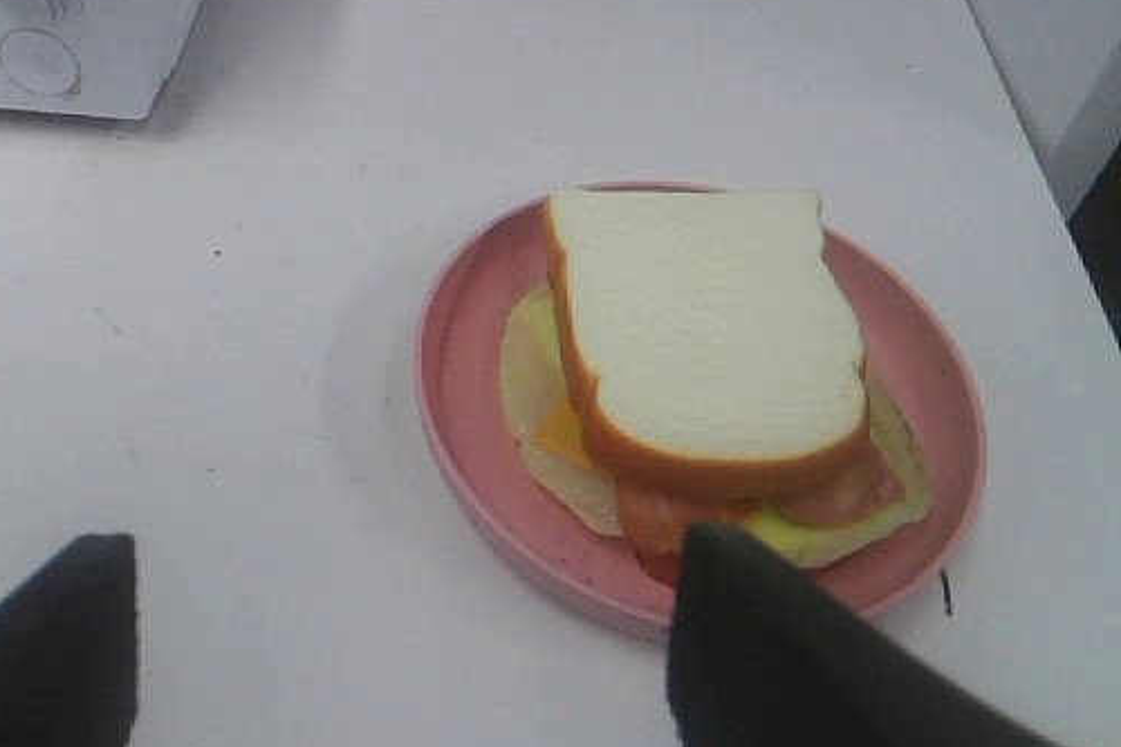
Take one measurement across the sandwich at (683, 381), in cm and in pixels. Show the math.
Physical span ≈ 13.0 cm
Edges: (518, 448), (853, 313)
Span in the image = sqrt((853 - 518)^2 + (448 - 313)^2) = 361 px
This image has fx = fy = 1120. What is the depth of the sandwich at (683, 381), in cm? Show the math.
Depth = focal length * physical span / span in the image = 1120 * 13.0 / 361 = 40.3 cm
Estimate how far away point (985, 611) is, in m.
0.40
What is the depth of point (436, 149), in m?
0.55
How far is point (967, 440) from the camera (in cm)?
41.5
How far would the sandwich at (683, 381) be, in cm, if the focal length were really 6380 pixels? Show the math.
Depth = focal length * physical span / span in the image = 6380 * 13.0 / 361 = 229.8 cm
